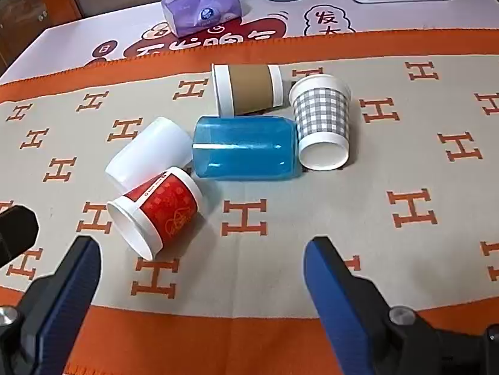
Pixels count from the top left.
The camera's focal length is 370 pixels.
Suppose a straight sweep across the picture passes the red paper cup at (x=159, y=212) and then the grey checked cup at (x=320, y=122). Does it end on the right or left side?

right

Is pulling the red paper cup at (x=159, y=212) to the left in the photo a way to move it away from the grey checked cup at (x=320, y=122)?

yes

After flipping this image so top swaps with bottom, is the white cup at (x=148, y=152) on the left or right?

left

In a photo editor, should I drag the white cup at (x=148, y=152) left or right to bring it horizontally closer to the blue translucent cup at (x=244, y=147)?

right

